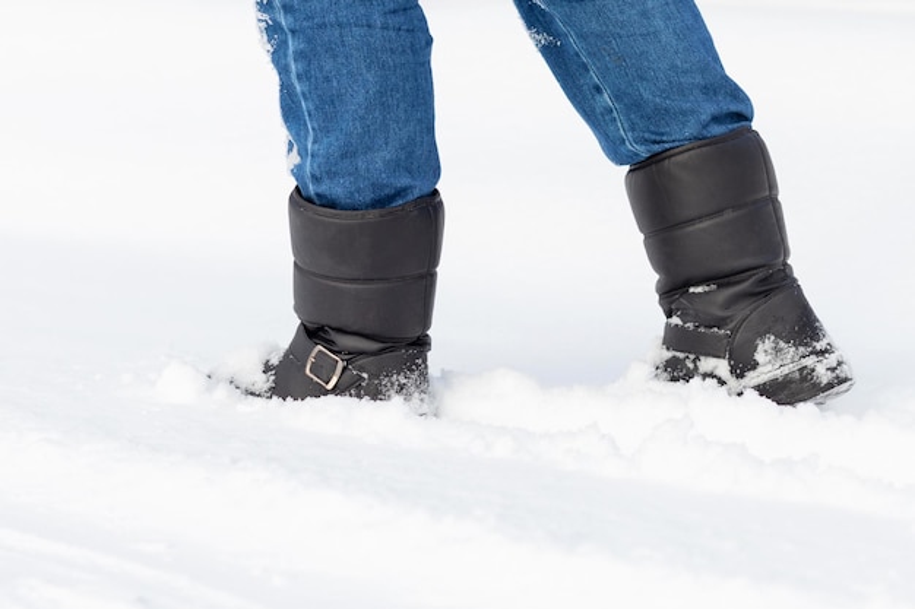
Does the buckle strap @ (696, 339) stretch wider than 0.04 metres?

no

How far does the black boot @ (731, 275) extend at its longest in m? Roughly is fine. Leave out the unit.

0.3

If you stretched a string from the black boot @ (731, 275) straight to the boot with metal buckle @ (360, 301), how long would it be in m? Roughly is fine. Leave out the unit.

0.4

